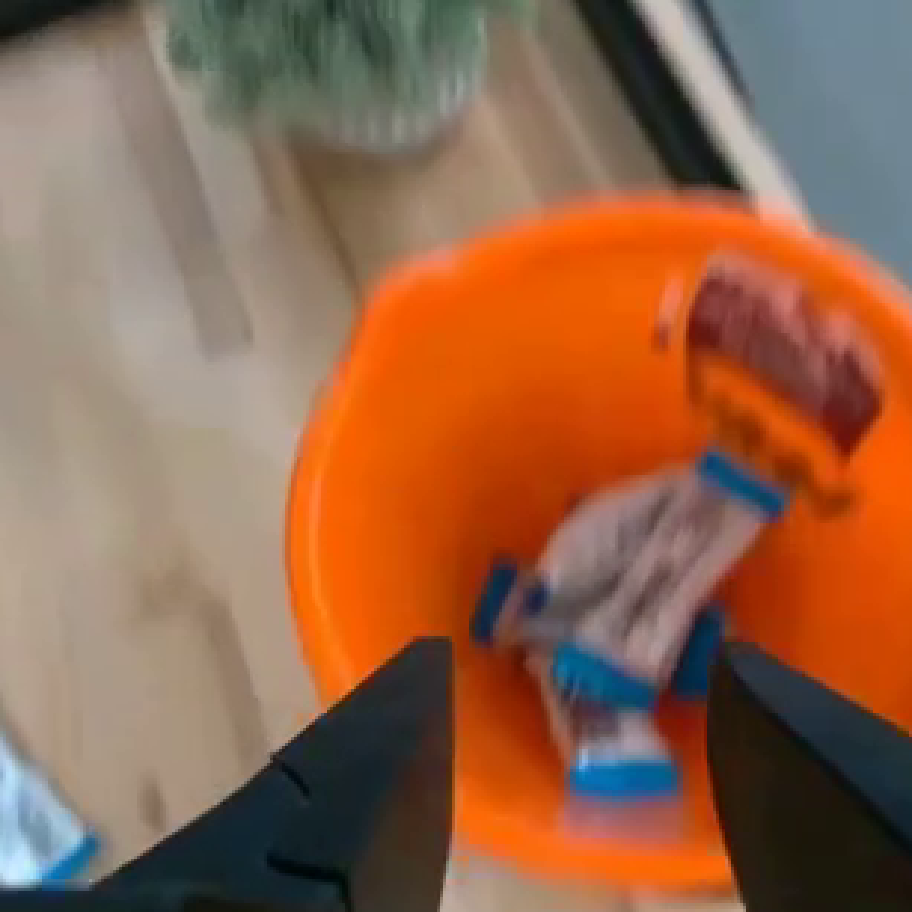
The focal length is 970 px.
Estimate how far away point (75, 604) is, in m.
0.379
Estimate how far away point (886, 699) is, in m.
0.229
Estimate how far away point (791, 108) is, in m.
1.402
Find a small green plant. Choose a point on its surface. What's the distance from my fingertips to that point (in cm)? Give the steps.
Where the fingertips would meet: at (605, 692), depth ≈ 10.9 cm
Small green plant: at (289, 57), depth ≈ 33.7 cm
Ahead = object depth - fingertip depth = 33.7 - 10.9 = 22.8 cm
Right of the fingertips ≈ -8.8 cm
Down from the fingertips ≈ -18.3 cm
Distance = √(ahead² + right² + down²) = √(22.8² + (-8.8)² + (-18.3)²) = 30.5 cm
